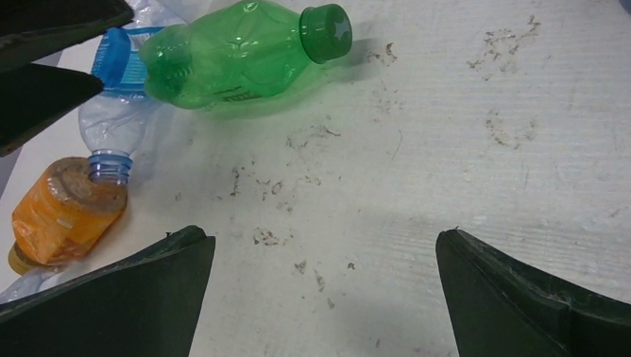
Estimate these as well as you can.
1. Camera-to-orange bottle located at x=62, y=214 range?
0.320m
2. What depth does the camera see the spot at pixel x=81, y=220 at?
0.326m
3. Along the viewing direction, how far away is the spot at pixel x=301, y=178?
0.254m
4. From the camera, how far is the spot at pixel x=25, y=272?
0.363m
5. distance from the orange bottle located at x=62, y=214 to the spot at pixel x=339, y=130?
0.227m
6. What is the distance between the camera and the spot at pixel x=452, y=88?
0.214m
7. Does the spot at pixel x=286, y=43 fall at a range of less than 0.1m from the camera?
No
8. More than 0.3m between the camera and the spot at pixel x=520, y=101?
No
